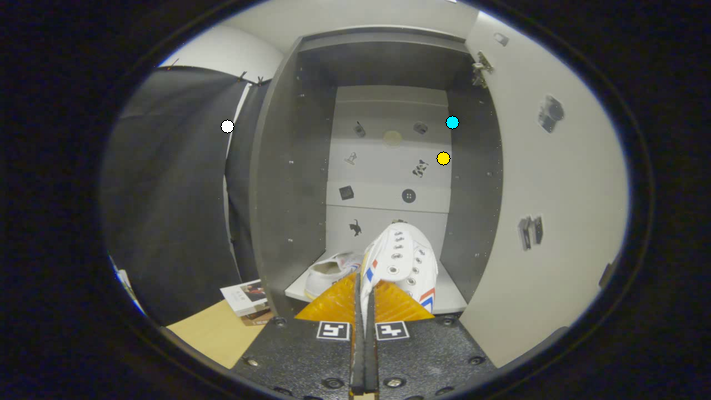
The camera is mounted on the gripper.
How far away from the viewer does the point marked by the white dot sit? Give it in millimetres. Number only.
703
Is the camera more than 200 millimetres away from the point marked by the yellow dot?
yep
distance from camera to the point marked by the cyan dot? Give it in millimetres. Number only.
409
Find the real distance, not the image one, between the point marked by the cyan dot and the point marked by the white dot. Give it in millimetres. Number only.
1083
